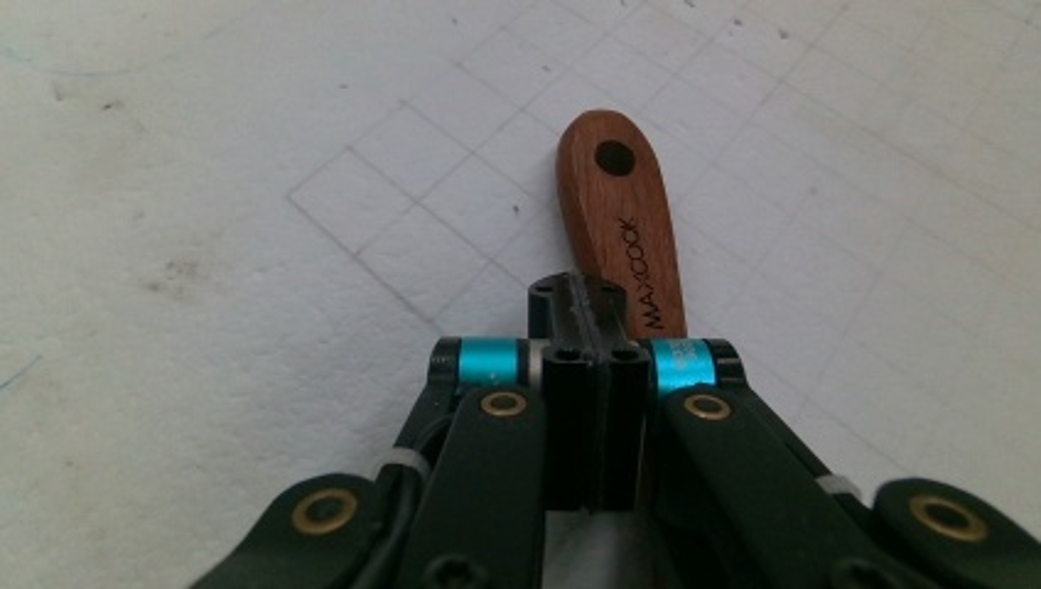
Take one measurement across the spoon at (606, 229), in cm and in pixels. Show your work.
Physical size ≈ 1.9 cm
Edges: (570, 238), (668, 216)
Apparent size = √((668 − 570)² + (238 − 216)²) = 100 px
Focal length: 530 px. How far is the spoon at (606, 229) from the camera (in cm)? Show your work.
Distance from the camera = focal length × physical size ÷ apparent size = 530 × 1.9 ÷ 100 = 10.1 cm
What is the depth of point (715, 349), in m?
0.082
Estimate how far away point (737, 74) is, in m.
0.151
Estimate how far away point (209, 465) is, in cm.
9.9
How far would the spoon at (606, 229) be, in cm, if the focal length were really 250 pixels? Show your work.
Distance from the camera = focal length × physical size ÷ apparent size = 250 × 1.9 ÷ 100 = 4.8 cm
